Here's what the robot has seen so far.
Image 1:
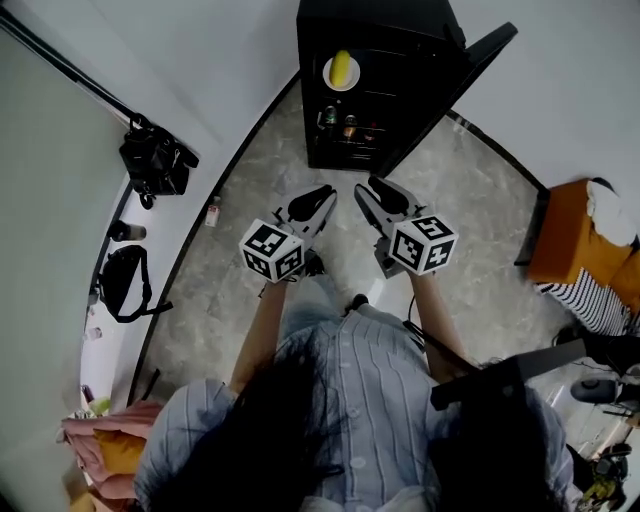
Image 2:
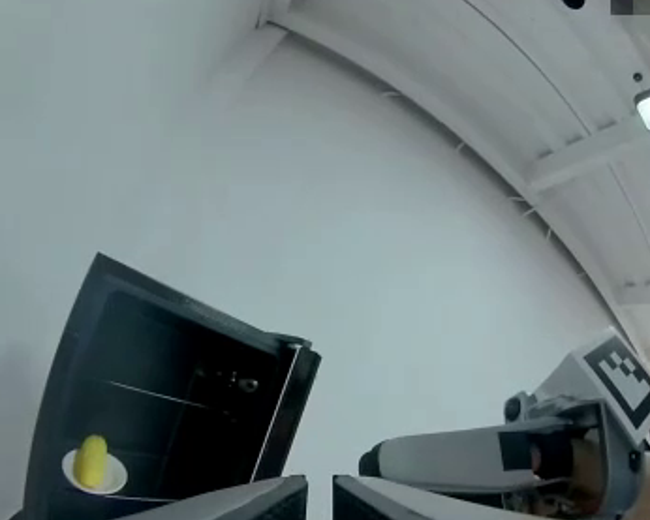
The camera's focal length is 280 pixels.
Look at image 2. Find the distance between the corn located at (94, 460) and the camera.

0.35 meters

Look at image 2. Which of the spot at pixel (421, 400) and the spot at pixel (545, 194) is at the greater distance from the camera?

The spot at pixel (545, 194)

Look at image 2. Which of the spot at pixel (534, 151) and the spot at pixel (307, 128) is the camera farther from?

The spot at pixel (534, 151)

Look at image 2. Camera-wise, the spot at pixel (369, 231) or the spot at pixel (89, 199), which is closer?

The spot at pixel (89, 199)

